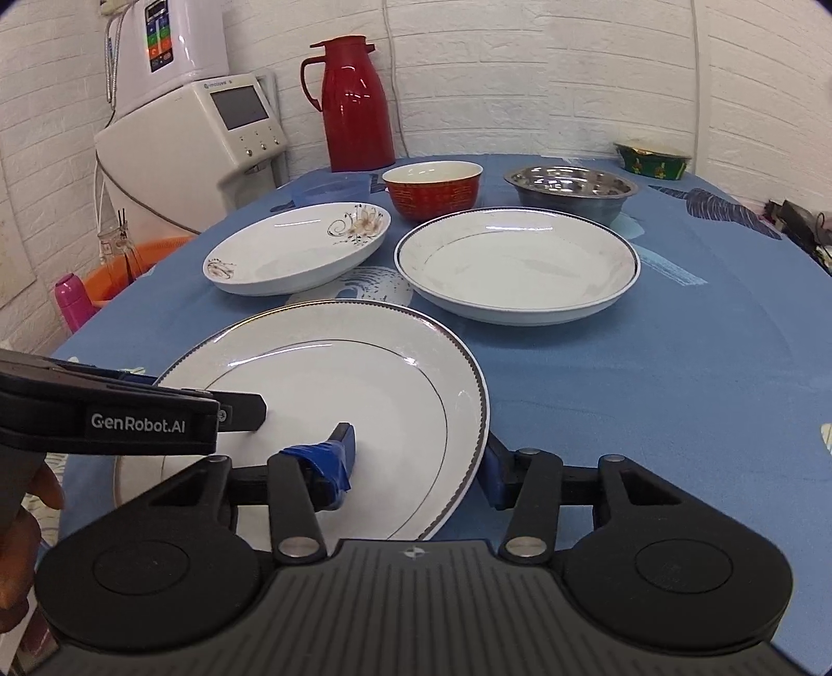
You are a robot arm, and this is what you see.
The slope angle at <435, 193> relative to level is 77°.
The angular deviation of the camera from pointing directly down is 54°.
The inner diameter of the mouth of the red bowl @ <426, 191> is 99 mm.
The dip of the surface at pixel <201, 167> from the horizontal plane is 89°.
